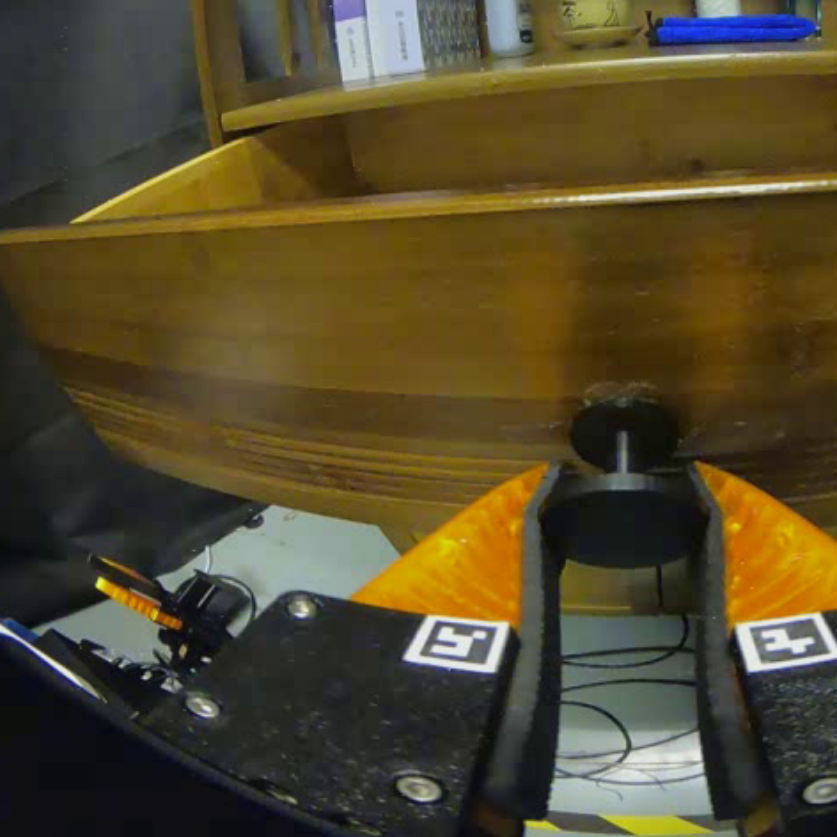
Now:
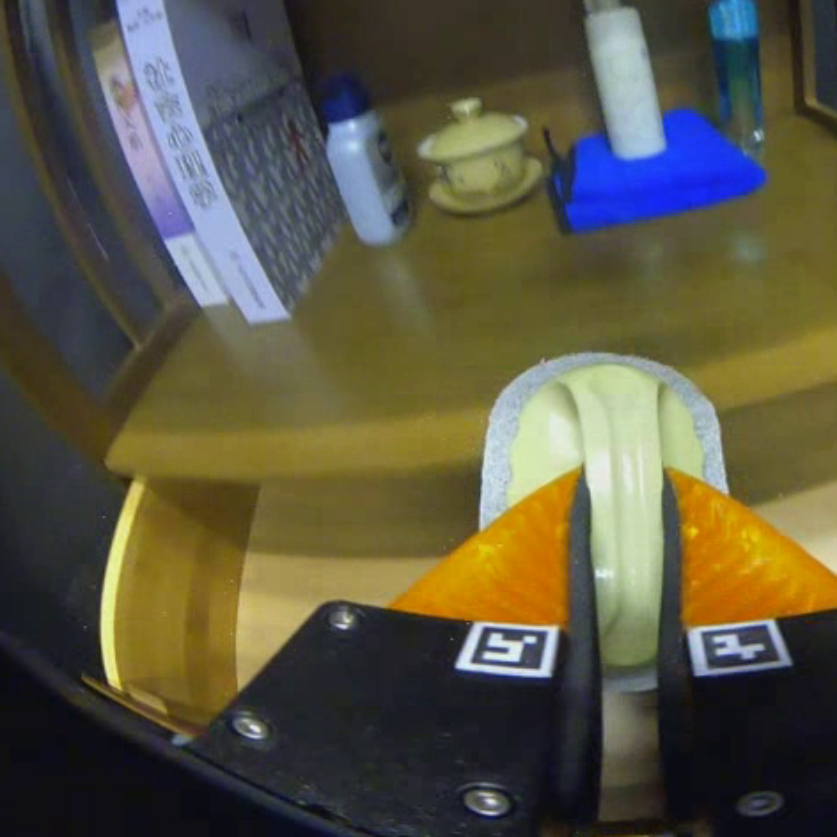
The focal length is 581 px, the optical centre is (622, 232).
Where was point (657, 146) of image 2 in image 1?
[732, 13]
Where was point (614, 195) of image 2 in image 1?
[693, 26]
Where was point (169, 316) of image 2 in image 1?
[316, 75]
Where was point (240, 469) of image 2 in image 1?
[352, 96]
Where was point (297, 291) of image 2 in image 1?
[434, 61]
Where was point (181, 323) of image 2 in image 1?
[323, 82]
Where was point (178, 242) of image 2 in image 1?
[347, 23]
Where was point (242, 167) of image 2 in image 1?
out of view
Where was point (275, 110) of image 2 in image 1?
out of view
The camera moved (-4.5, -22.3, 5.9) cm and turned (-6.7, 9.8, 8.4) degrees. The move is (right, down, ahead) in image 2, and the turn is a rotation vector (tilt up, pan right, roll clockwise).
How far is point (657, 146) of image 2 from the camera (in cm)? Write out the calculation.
Match in image 1: (732, 13)
Lens distortion: too large to triangulate
Depth ≈ 42.9 cm
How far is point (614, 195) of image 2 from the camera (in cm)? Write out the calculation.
Match in image 1: (693, 26)
Lens distortion: too large to triangulate
Depth ≈ 37.1 cm
